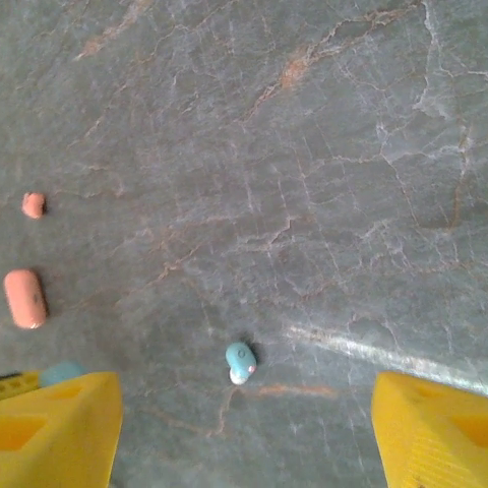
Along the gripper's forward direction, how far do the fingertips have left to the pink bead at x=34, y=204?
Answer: 26.2 cm along the approach axis.
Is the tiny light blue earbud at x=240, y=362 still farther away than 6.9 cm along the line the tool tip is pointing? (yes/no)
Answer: yes
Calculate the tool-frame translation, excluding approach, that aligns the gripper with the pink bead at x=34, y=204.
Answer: In the end effector's frame, pointing the fingers straight at the pink bead at x=34, y=204 calls for a shift of 18.8 cm to the left and 5.3 cm down.
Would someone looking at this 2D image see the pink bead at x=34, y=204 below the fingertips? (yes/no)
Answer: No.
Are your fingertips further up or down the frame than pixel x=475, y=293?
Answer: The fingertips are further down in the frame.
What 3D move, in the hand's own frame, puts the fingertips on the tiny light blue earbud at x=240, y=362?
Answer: Shift 0.3 cm to the left, 9.6 cm down and 11.2 cm forward.
